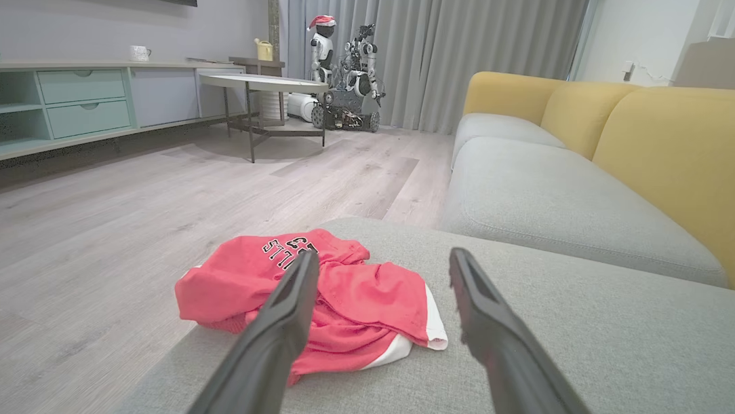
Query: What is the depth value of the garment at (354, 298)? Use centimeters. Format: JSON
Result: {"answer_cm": 33.1}
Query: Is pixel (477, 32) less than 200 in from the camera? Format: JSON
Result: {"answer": true}
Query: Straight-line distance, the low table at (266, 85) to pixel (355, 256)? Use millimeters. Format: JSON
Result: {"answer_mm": 1854}
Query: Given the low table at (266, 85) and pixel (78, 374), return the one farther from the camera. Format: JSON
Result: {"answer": "low table at (266, 85)"}
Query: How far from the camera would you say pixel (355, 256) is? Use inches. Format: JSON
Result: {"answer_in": 15.8}
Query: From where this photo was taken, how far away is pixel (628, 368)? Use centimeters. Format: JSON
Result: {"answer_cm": 27.8}
